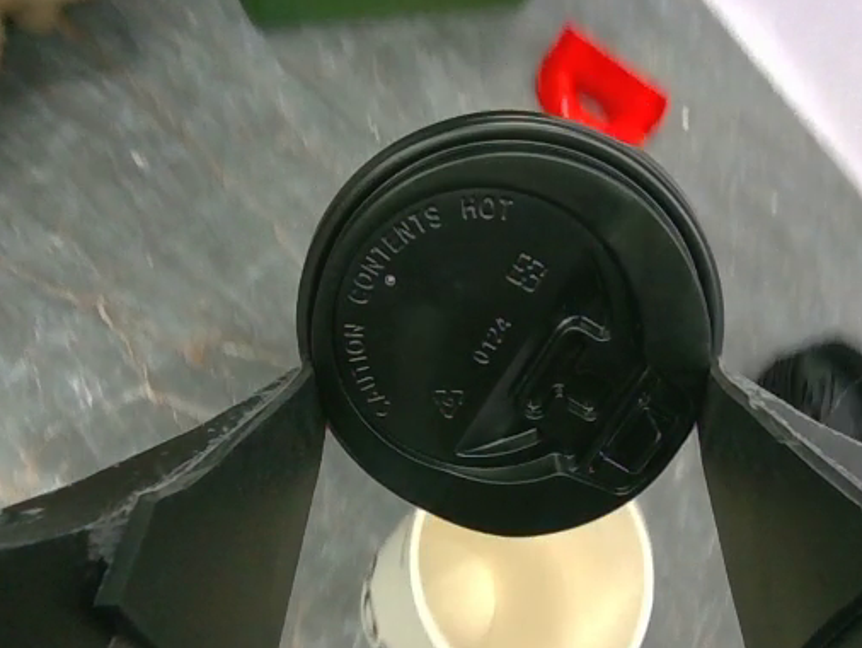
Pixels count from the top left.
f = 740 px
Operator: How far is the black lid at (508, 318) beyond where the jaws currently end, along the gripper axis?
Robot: 0.5 cm
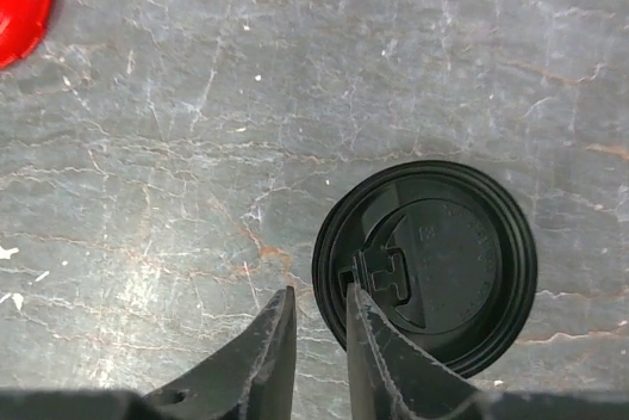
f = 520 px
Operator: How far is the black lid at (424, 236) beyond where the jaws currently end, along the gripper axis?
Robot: 5.8 cm
